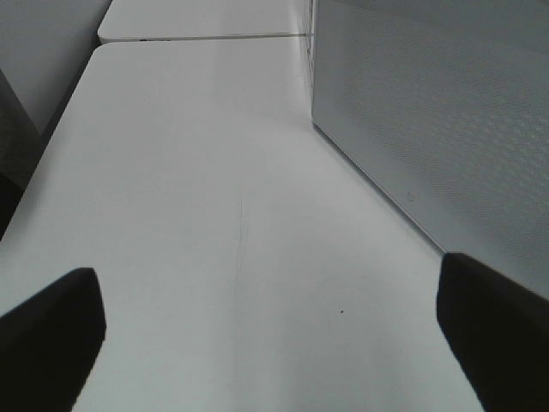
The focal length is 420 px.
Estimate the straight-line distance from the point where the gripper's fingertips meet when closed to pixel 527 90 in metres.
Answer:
0.237

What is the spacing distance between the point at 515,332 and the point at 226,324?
318 mm

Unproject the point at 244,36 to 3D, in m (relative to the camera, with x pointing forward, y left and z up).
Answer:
(0.696, 0.047, 0.247)

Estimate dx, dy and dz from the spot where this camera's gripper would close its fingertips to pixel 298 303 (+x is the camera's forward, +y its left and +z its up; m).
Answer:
(0.269, -0.024, -0.075)

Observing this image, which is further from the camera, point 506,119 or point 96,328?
point 506,119

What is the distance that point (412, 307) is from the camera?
0.383 meters

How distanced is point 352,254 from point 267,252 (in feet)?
0.278

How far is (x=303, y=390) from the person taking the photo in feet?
1.118

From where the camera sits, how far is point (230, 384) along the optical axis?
0.346 m

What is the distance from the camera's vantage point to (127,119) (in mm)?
571

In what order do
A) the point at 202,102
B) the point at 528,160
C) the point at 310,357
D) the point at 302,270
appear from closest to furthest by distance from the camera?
the point at 528,160, the point at 310,357, the point at 302,270, the point at 202,102

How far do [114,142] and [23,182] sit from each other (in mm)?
144

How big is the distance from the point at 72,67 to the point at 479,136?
23.78 inches

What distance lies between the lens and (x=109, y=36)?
2.334 ft

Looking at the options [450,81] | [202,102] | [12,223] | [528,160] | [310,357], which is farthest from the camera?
[202,102]

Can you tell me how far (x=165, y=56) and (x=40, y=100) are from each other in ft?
0.629

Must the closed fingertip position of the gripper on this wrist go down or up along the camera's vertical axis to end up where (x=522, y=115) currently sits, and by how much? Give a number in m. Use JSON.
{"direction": "up", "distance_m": 0.079}

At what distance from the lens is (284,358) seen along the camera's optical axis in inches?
14.09

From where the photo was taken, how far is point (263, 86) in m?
0.607

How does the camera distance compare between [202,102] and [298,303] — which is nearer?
[298,303]

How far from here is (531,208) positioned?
0.301 meters

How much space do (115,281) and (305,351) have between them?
0.194m

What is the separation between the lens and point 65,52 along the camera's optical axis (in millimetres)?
651

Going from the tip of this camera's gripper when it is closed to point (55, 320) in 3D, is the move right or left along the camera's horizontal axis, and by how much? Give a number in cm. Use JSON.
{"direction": "left", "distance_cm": 4.9}

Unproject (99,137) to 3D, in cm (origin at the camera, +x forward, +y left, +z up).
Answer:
(55.0, 22.4, 6.4)

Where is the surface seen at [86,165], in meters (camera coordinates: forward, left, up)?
(0.519, 0.227, 0.027)

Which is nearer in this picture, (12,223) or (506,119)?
(506,119)
